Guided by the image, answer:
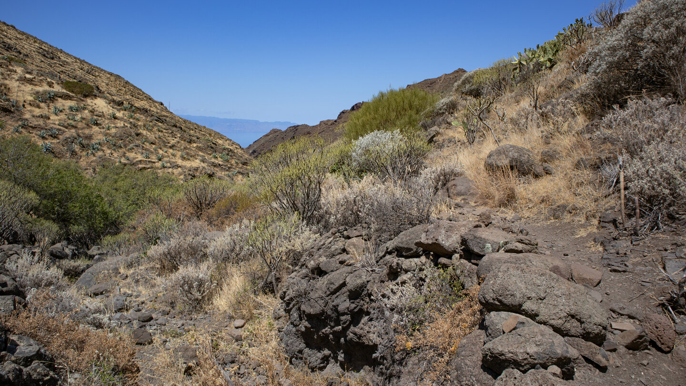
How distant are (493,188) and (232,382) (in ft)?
14.9

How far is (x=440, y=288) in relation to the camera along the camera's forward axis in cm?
306

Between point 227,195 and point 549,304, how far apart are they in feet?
32.7

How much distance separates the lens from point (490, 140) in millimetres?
8031

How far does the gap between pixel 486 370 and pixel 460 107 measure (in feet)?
47.9

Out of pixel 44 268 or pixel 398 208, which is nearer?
pixel 398 208

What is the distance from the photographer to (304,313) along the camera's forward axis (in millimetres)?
4047

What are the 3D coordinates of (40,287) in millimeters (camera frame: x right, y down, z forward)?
(-4957, 1551, 5203)

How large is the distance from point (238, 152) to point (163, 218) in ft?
84.9

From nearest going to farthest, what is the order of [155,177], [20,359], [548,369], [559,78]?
[548,369] → [20,359] → [559,78] → [155,177]

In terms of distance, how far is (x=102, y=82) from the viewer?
1171 inches

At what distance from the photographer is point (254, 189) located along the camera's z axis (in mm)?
8930

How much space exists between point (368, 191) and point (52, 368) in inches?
179

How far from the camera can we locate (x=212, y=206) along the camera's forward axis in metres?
10.4

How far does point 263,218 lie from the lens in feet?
21.2

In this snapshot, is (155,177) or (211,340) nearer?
(211,340)

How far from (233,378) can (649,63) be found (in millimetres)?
8186

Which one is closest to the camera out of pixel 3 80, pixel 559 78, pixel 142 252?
pixel 142 252

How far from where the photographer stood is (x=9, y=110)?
794 inches

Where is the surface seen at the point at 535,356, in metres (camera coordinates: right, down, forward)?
(1.18, 1.00, 1.95)

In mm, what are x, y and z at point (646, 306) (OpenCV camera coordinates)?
(2188, 820, 2289)

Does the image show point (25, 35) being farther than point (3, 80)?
Yes

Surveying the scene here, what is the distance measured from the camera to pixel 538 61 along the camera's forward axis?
13.2 meters
